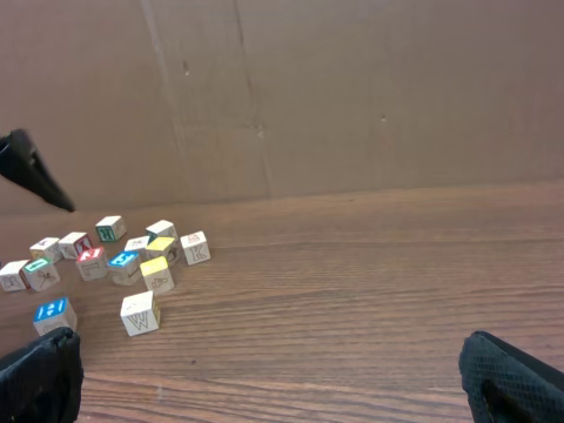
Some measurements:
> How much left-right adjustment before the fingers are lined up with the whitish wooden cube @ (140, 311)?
left by 14.1 centimeters
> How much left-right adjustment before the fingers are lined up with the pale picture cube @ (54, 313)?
left by 23.7 centimeters
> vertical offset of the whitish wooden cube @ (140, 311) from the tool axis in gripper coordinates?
down by 17.9 centimeters
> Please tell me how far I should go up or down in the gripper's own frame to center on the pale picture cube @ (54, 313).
down by 19.1 centimeters
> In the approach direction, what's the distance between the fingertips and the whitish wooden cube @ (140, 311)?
23.0 centimeters
